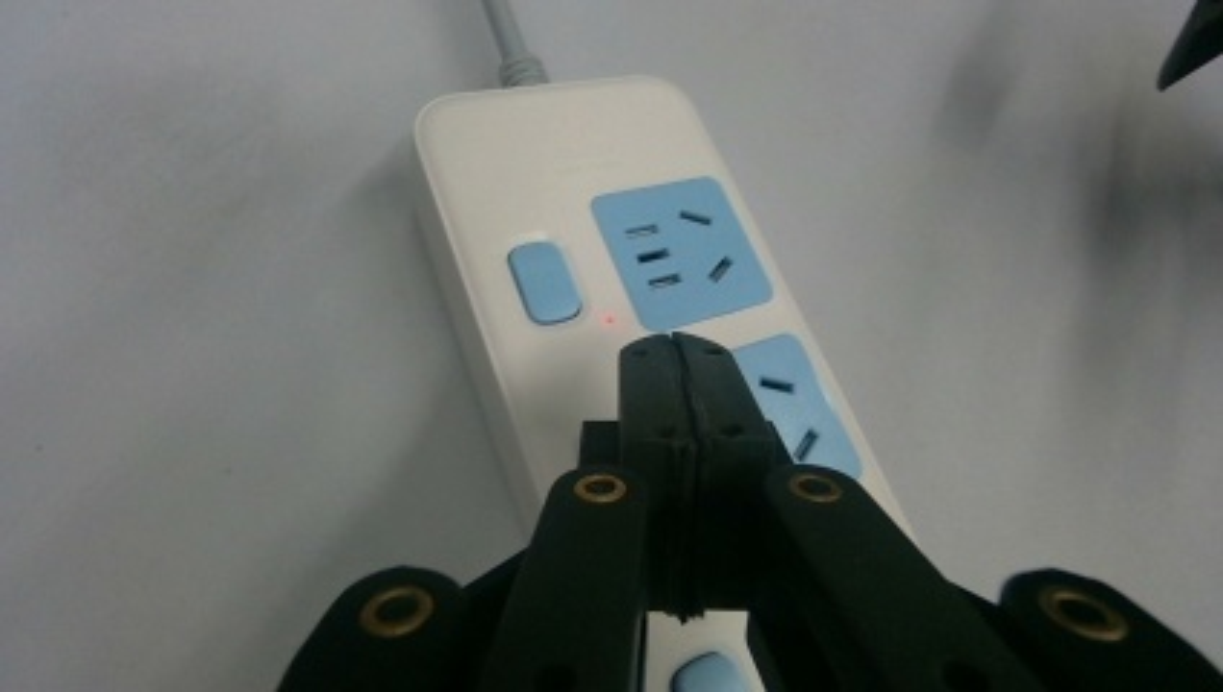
Side to side, the width of the small blue switch at 549,295 is about 0.4 in.
The small blue switch at 549,295 has a depth from the camera of 5.0 in.
